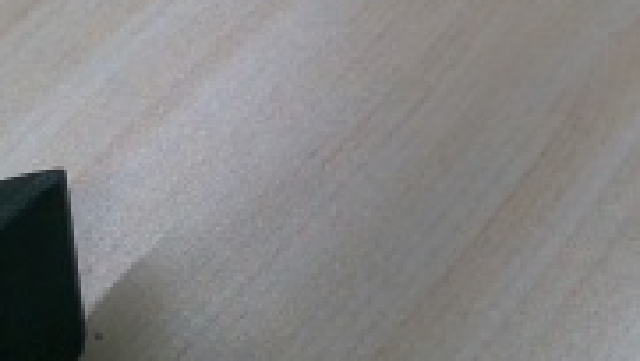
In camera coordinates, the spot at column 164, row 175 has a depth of 10.8 cm.
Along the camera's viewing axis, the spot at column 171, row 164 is 10.9 cm out.
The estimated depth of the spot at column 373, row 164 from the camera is 10.7 cm.
